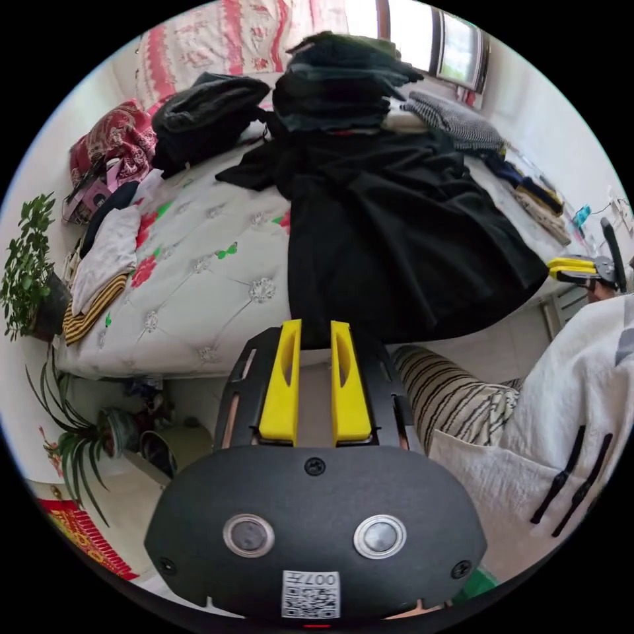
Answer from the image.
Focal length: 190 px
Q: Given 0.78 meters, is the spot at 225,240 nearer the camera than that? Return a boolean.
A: True
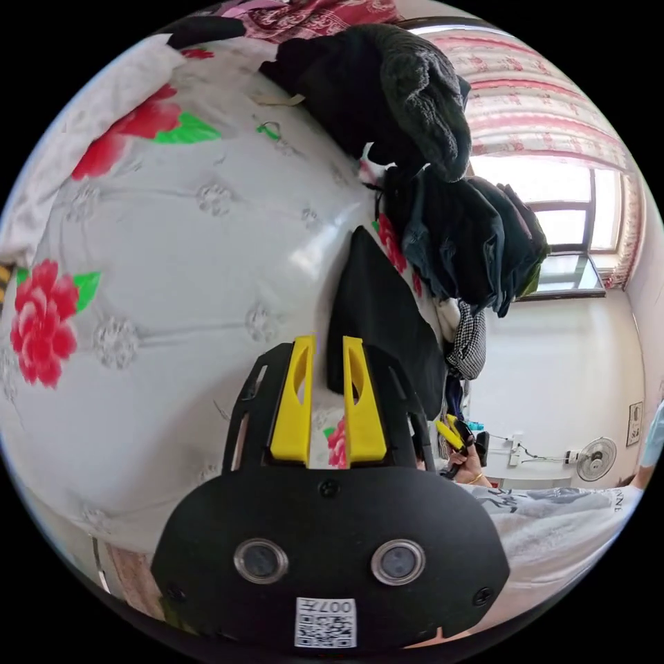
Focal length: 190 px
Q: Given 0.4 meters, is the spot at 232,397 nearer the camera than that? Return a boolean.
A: True
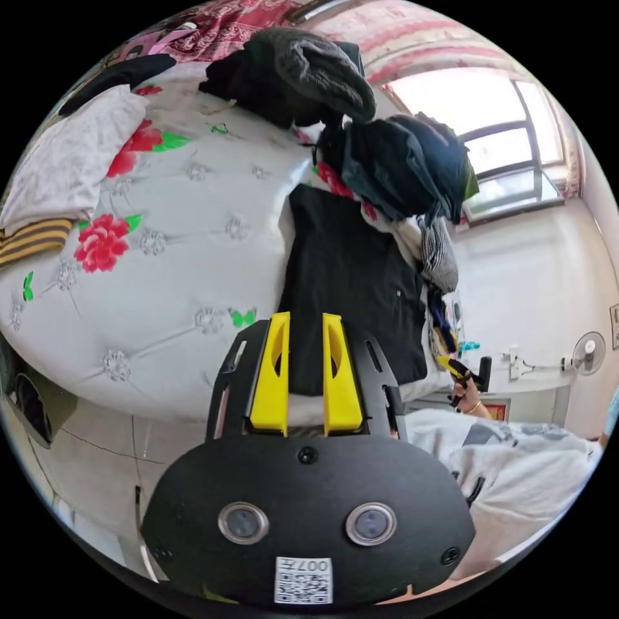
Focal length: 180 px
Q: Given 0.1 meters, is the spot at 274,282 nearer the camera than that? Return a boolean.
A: False
